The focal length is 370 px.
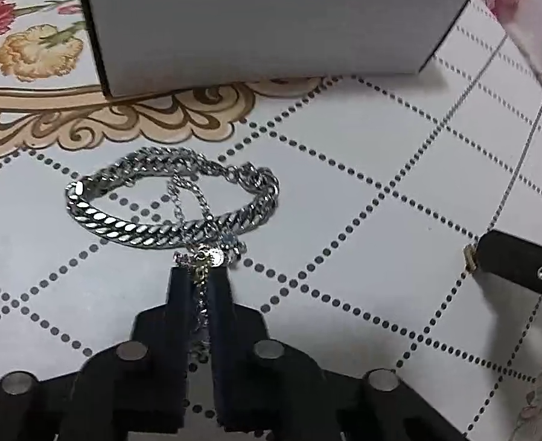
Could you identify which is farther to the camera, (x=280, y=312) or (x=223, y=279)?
(x=280, y=312)

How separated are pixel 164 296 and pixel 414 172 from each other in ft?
0.426

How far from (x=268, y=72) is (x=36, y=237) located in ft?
0.417

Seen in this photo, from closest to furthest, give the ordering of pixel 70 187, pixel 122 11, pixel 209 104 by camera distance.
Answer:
pixel 122 11 → pixel 70 187 → pixel 209 104

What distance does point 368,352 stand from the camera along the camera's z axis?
0.461 ft

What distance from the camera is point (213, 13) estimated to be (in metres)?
0.122

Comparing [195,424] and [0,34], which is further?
[0,34]

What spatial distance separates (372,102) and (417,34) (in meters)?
0.045

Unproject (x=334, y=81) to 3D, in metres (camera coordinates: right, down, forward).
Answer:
(0.035, -0.071, 0.183)

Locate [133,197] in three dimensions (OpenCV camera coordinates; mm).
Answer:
(-54, -9, 139)

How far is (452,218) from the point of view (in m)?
0.172

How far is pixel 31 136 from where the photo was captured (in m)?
0.136

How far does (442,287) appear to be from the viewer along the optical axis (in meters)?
0.158

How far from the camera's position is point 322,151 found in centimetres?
16.6

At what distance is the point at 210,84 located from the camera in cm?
16.3

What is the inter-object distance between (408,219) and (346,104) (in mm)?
65

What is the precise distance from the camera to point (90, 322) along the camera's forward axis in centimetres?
11.9

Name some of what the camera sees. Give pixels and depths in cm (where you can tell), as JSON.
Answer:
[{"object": "open white cardboard box", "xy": [253, 23], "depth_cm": 13.3}, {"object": "thin silver necklace", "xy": [203, 254]}, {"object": "thick silver chain bracelet", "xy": [144, 214]}]
